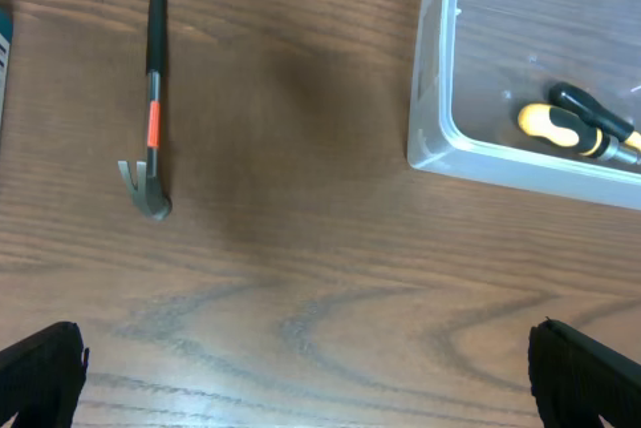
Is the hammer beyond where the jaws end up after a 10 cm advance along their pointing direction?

yes

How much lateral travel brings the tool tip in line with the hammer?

11.7 cm left

